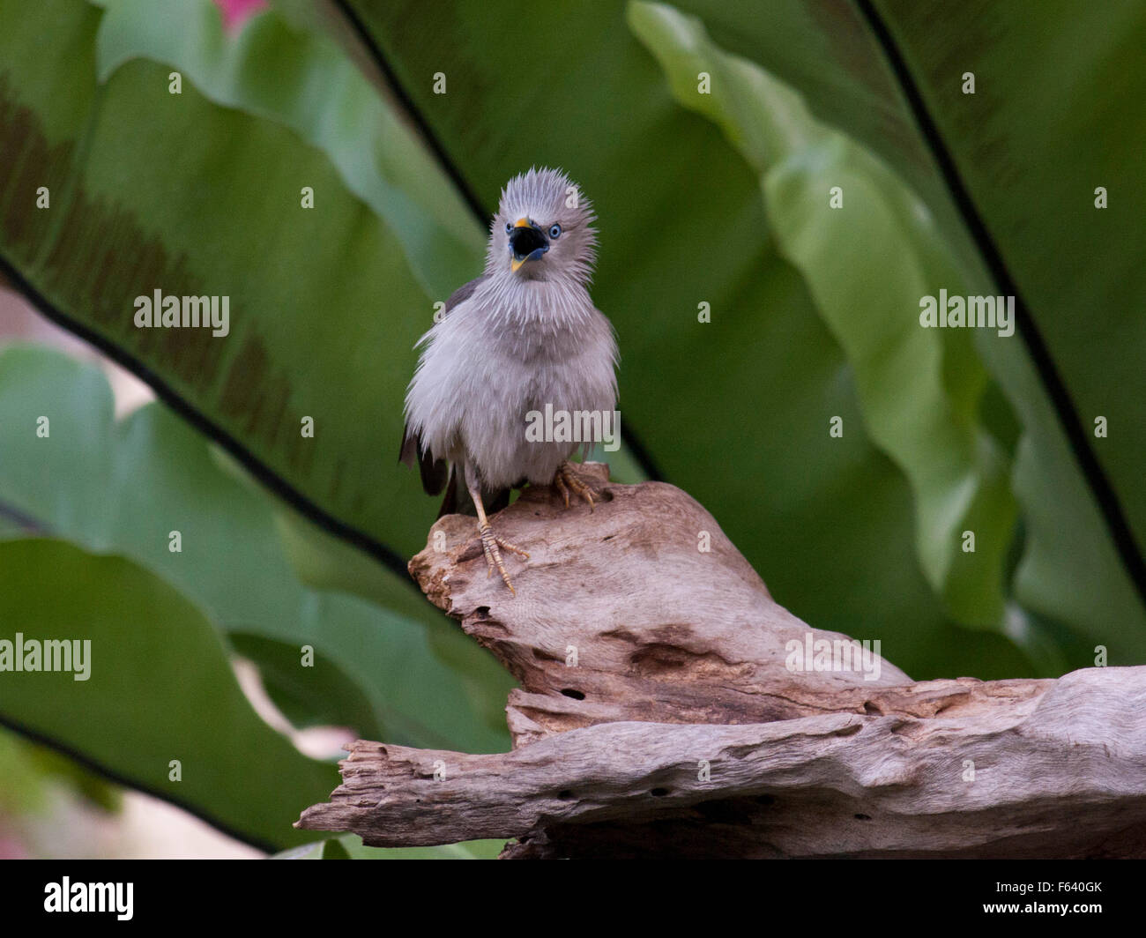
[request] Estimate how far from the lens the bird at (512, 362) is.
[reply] around 24.9 inches
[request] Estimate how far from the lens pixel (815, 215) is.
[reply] around 34.4 inches
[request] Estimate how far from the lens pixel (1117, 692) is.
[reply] around 21.4 inches
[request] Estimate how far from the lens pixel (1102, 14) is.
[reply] around 26.3 inches
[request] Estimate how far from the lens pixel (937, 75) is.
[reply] around 27.3 inches
